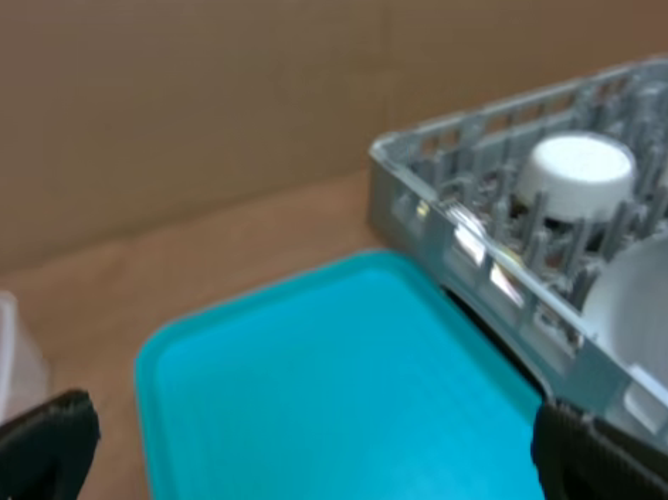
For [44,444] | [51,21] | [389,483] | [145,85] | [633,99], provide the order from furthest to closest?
[633,99]
[145,85]
[51,21]
[389,483]
[44,444]

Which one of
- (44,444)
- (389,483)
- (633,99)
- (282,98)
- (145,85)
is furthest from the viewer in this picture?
(633,99)

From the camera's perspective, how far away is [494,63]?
2.261 feet

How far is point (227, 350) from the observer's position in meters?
0.451

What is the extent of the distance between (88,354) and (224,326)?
5.57 inches

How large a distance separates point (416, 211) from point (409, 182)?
33 mm

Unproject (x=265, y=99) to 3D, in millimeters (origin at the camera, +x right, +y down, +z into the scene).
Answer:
(-87, -190, 581)

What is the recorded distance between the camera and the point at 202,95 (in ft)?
1.792

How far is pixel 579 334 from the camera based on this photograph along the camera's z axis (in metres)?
0.348

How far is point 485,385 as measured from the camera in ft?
1.325

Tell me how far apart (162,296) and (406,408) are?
0.973 feet

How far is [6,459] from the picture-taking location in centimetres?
6.6

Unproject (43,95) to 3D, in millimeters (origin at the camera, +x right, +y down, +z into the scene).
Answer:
(-312, -166, 479)

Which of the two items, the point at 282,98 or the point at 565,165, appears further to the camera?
the point at 282,98

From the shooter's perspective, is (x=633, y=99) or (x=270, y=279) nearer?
(x=270, y=279)

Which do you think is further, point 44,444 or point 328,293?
point 328,293

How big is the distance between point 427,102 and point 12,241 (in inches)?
23.13

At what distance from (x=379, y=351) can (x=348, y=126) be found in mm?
343

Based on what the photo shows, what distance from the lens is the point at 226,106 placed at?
22.23 inches

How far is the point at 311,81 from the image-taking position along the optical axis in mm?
590

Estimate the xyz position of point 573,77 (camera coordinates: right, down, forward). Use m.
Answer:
(0.393, -0.284, 0.766)

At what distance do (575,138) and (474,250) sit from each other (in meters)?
0.201

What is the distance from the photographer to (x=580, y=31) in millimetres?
722
